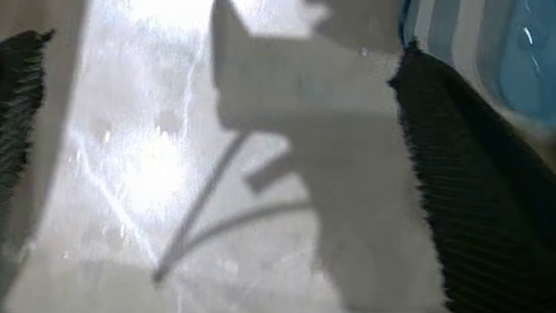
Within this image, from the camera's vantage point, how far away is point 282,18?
0.326 metres

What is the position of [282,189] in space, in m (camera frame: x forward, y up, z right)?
(0.365, -0.019, 0.001)

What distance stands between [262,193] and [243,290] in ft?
0.216

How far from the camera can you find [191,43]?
0.328 m

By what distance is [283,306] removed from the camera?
391 millimetres

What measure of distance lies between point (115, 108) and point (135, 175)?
4.3 cm

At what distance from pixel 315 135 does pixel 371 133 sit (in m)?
0.032

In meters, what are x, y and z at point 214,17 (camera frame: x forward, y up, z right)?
(0.323, 0.077, -0.035)

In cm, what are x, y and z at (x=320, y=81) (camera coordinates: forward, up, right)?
(34.2, 4.3, 2.3)

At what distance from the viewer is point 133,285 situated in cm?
37.2

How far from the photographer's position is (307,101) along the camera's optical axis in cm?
34.6

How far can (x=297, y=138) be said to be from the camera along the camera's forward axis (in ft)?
1.162

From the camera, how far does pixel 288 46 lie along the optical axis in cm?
33.3

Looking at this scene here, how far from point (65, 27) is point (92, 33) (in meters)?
0.016

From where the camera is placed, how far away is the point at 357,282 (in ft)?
1.278

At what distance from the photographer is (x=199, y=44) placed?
0.328m

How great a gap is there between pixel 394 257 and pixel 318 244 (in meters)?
0.045

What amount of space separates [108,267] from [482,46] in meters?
0.267
